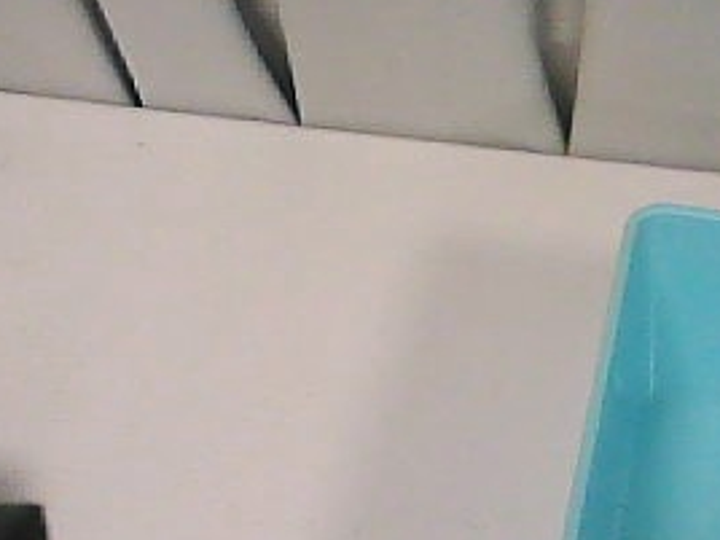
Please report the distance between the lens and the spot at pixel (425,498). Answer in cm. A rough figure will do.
Around 48 cm.
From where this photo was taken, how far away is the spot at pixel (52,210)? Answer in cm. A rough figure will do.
Somewhere near 60 cm.
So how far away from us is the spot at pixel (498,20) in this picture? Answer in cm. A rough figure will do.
Approximately 53 cm.
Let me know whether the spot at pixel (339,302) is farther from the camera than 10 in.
yes
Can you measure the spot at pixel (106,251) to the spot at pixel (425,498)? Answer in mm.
Straight line: 188 mm.
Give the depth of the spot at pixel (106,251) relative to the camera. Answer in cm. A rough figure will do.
58 cm, roughly.
